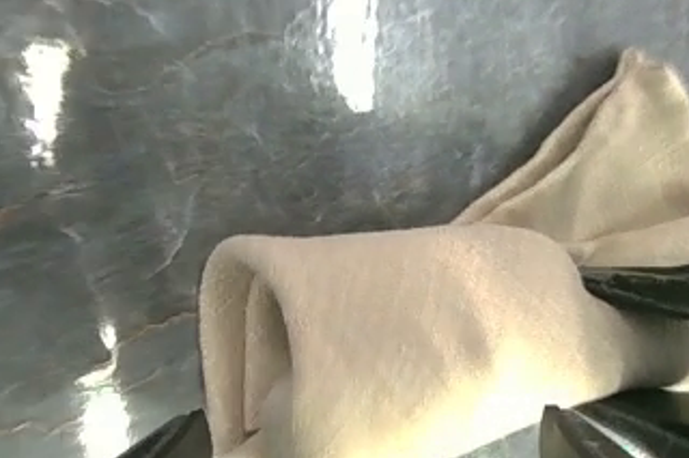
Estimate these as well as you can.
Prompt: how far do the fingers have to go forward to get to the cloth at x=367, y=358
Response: In the gripper's forward direction, the gap from the tips to the cloth measures 1.3 cm.

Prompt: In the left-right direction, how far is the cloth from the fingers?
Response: The left/right displacement of the cloth relative to the tool tip is 0.1 cm to the left.

